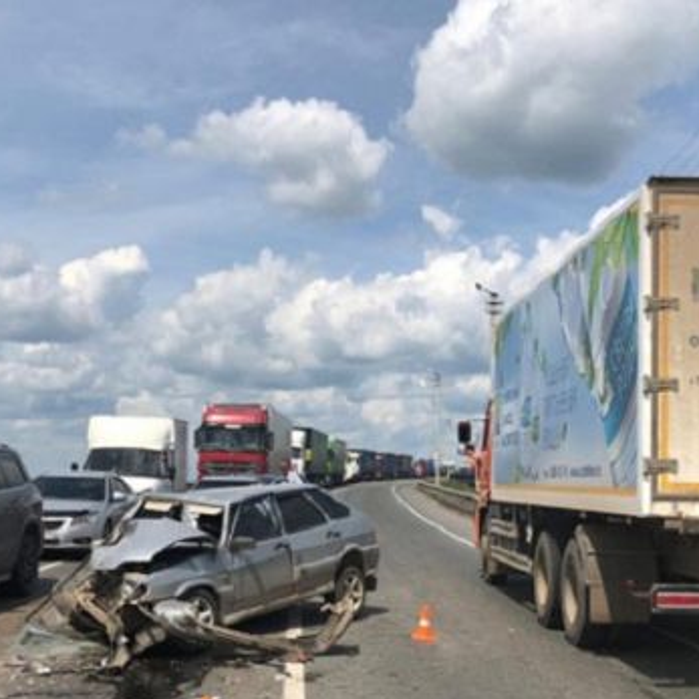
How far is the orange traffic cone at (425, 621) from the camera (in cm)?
1148.4
